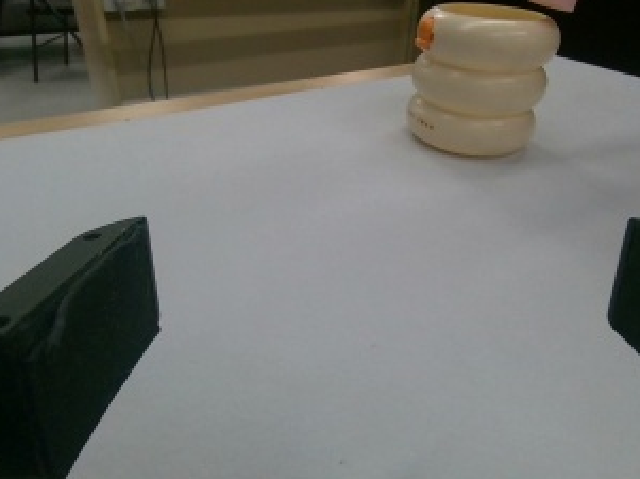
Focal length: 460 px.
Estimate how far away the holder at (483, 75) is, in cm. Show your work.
Physical size ≈ 9.8 cm
Edges: (412, 68), (545, 90)
Apparent size = √((545 − 412)² + (90 − 68)²) = 135 px
Distance from the camera = focal length × physical size / apparent size = 460 × 9.8 / 135 = 33.4 cm
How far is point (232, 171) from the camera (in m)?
0.321
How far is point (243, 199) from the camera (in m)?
0.290
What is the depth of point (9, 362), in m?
0.055
